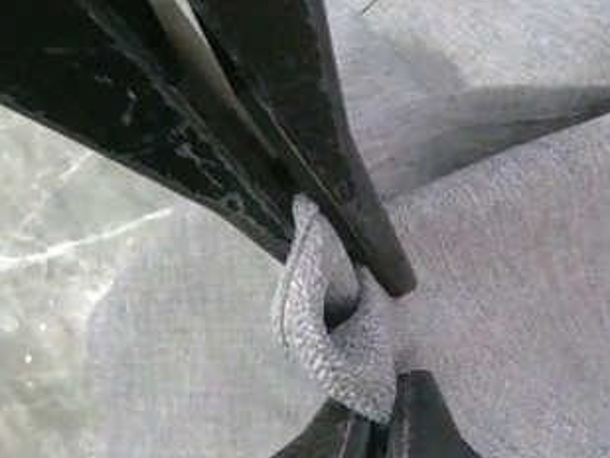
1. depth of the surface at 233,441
34.0 cm
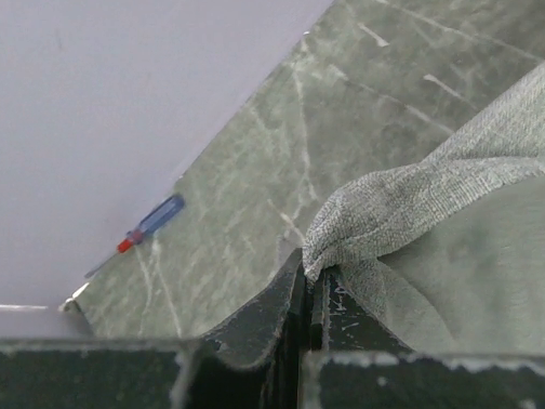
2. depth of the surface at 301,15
55.9 cm
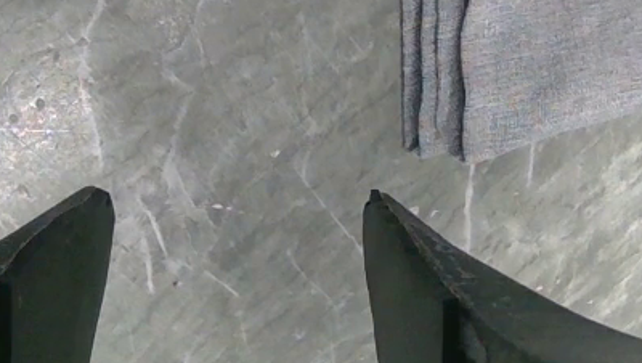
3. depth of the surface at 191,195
22.9 cm
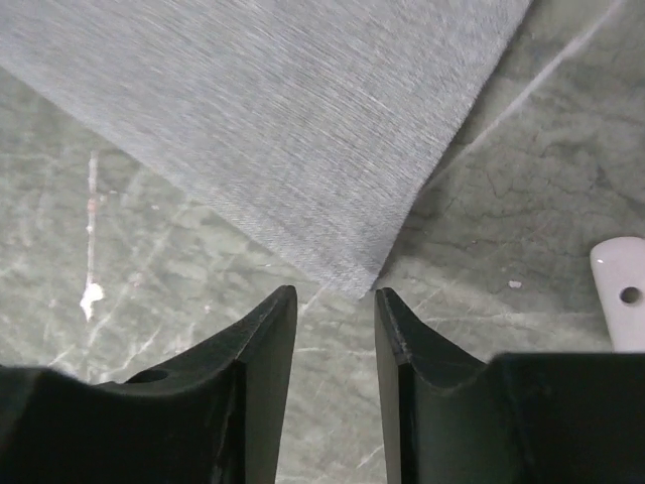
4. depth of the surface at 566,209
14.3 cm
